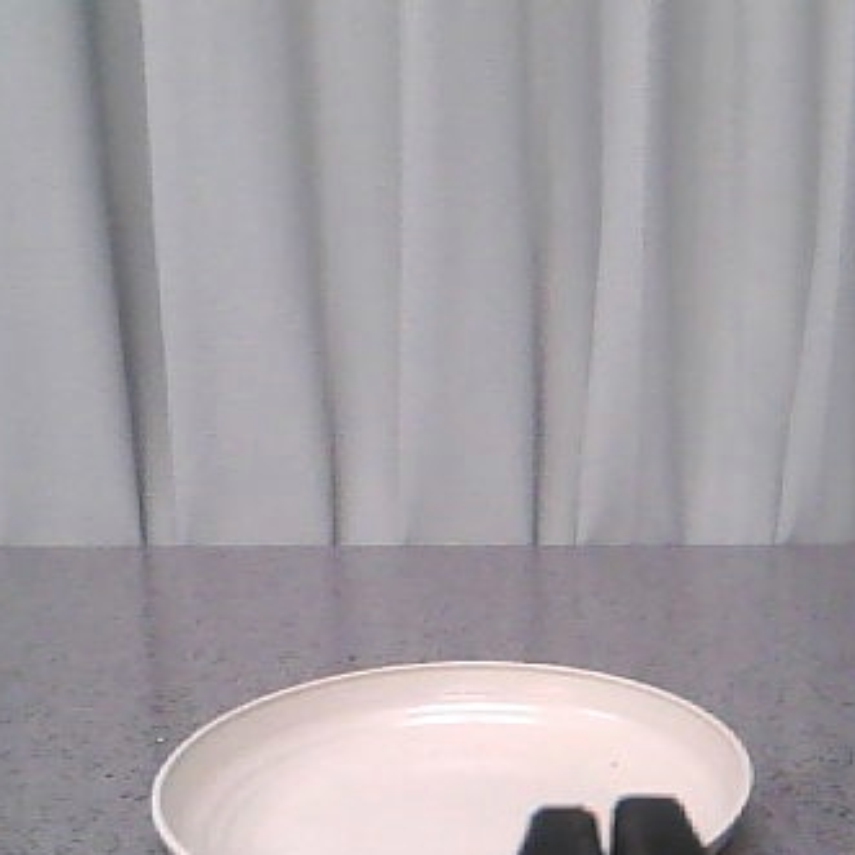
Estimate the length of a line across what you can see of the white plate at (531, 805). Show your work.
True size ≈ 18.3 cm
Edges: (156, 825), (747, 794)
Size in pixels = √((747 - 156)² + (825 - 794)²) = 592 px
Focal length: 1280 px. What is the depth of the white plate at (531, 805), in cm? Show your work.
Depth = focal length · true size / size in pixels = 1280 · 18.3 / 592 = 39.6 cm
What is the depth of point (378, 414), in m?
0.811
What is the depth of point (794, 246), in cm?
78.9
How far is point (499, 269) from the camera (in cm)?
78.3
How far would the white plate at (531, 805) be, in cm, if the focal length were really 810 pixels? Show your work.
Depth = focal length · true size / size in pixels = 810 · 18.3 / 592 = 25.0 cm
